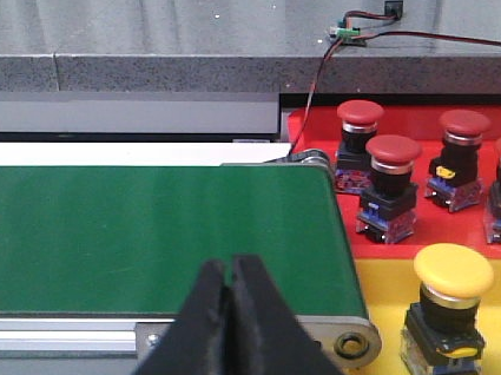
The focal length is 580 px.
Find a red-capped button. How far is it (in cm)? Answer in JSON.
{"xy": [358, 111], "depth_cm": 46.6}
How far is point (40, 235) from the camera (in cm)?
33.4
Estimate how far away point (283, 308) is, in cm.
9.1
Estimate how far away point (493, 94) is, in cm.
56.3
